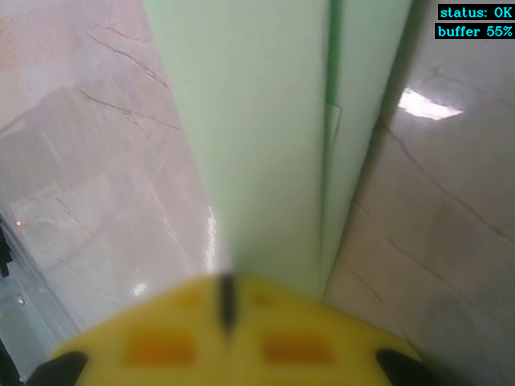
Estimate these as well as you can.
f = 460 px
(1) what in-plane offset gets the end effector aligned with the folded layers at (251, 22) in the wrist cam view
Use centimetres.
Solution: Right by 0.3 cm and up by 5.7 cm.
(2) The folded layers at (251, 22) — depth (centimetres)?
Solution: ~6.6 cm.
